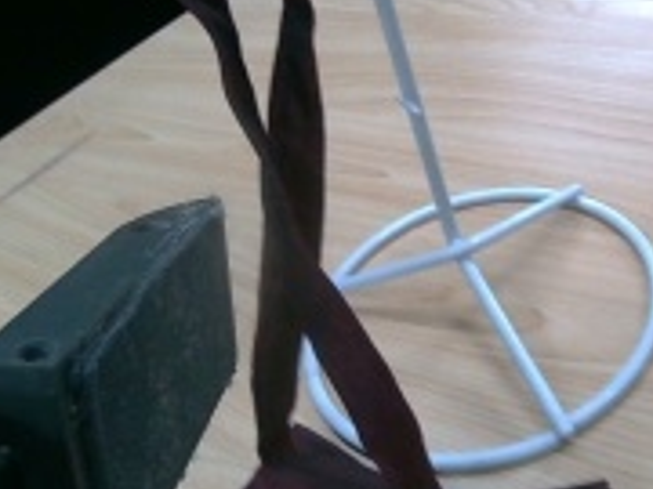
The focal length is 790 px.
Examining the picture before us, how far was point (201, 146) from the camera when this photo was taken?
46.7 cm

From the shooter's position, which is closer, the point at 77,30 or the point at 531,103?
the point at 531,103

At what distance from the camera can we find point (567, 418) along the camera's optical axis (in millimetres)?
238

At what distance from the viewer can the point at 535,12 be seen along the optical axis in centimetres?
45.5

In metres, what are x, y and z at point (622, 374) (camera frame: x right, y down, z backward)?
(0.095, 0.042, -0.243)

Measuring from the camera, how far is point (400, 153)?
1.282 feet

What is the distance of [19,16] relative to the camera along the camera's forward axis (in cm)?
94.4

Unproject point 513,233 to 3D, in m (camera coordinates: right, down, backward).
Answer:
(0.077, -0.004, -0.318)

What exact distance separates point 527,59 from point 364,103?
9.4 cm

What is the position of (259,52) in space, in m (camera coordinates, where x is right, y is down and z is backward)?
(-0.043, -0.130, -0.542)

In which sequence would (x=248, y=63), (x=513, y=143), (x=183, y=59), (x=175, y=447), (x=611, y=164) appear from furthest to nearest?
(x=183, y=59) > (x=248, y=63) > (x=513, y=143) > (x=611, y=164) > (x=175, y=447)

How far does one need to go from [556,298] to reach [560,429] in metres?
0.061

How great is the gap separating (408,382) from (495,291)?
4.9cm

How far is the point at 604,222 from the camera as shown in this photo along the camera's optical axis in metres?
0.301

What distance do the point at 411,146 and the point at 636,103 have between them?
0.112 meters

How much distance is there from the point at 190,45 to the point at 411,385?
15.24 inches

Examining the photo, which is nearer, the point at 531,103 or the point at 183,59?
the point at 531,103

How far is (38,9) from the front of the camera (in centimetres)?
95.9

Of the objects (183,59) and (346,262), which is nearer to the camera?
(346,262)

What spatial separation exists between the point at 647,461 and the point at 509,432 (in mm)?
44

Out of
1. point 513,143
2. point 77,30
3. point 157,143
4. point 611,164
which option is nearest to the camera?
point 611,164

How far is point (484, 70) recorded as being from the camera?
0.424 metres

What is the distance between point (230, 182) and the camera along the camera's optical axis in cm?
42.4
